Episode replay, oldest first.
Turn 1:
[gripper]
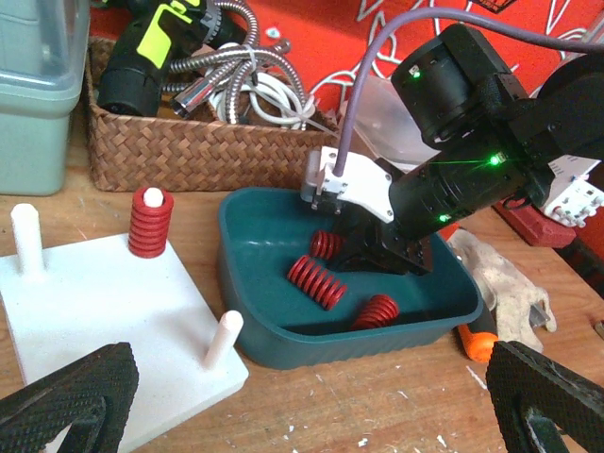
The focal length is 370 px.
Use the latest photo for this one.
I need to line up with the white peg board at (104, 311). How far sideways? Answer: Left 14.6 centimetres
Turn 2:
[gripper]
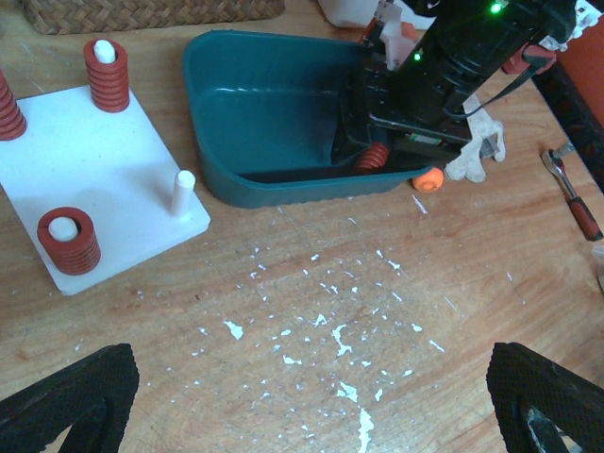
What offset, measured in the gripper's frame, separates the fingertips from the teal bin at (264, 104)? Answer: Left 5.2 centimetres, up 2.4 centimetres, forward 34.3 centimetres
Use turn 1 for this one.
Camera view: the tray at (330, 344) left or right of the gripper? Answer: Right
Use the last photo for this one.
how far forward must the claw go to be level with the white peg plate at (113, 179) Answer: 21.1 centimetres
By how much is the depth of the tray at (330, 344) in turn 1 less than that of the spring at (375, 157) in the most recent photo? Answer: 9.3 centimetres
